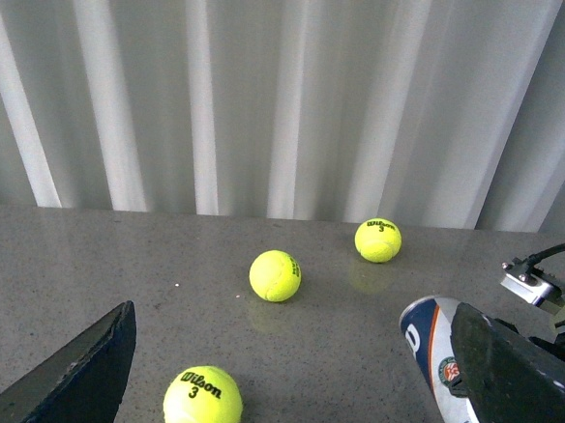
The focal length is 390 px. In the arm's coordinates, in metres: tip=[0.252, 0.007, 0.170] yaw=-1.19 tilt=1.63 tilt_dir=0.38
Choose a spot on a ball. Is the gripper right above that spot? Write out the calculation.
Ball: at (202, 403)
Where the gripper would land: below the image
Error right in the image ≈ -0.046 m
Error up in the image ≈ 0.139 m
Image right, in the arm's axes = (cos(yaw), sin(yaw)) = (cos(-1.19), sin(-1.19)) = (0.372, -0.928)
Image up, in the arm's axes = (-sin(yaw), cos(yaw)) = (0.928, 0.372)
Move = error right × image right + error up × image up = -0.046 × (0.372, -0.928) + 0.139 × (0.928, 0.372) = (0.112, 0.094) m
New position = tip + move = (0.252, 0.007) + (0.112, 0.094) = (0.364, 0.101) m
Distance to move = √(0.112² + 0.094²) = 0.146 m
Lined up (within 0.02 m)? 0.146 ≥ 0.02, so no
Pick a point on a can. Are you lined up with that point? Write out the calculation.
Can: at (426, 319)
Where the gripper would land: below the image
Error right in the image ≈ 0.154 m
Error up in the image ≈ 0.204 m
Image right, in the arm's axes = (cos(yaw), sin(yaw)) = (cos(-1.19), sin(-1.19)) = (0.372, -0.928)
Image up, in the arm's axes = (-sin(yaw), cos(yaw)) = (0.928, 0.372)
Move = error right × image right + error up × image up = 0.154 × (0.372, -0.928) + 0.204 × (0.928, 0.372) = (0.247, -0.067) m
New position = tip + move = (0.252, 0.007) + (0.247, -0.067) = (0.499, -0.060) m
Distance to move = √(0.247² + (-0.067)²) = 0.256 m
Lined up (within 0.02 m)? 0.256 ≥ 0.02, so no
